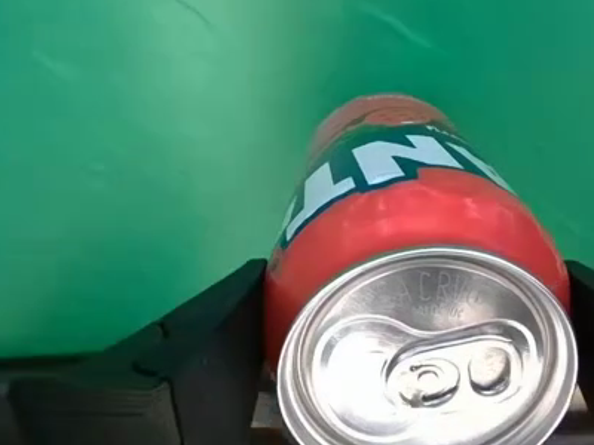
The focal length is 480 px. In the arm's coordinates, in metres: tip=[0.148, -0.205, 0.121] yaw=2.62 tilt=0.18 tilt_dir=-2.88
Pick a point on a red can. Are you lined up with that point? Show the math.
Red can: pixel (419, 298)
Where the gripper would land: (414, 284)
Gap right in the image ≈ -0.004 m
Gap up in the image ≈ 0.008 m, after correcting for the viewing angle (in raw pixels, the point is below the landing spot)
Image right, in the arm's axes = (cos(yaw), sin(yaw)) = (cos(2.62), sin(2.62)) = (-0.867, 0.498)
Image up, in the arm's axes = (-sin(yaw), cos(yaw)) = (-0.498, -0.867)
Move = gap right · image right + gap up · image up = -0.004 · (-0.867, 0.498) + 0.008 · (-0.498, -0.867) = (-0.001, -0.009) m
Target = tip + move = (0.148, -0.205) + (-0.001, -0.009) = (0.147, -0.214) m
Length of the move = √((-0.001)² + (-0.009)²) = 0.009 m
Lined up (within 0.02 m)? 0.009 < 0.02, so yes
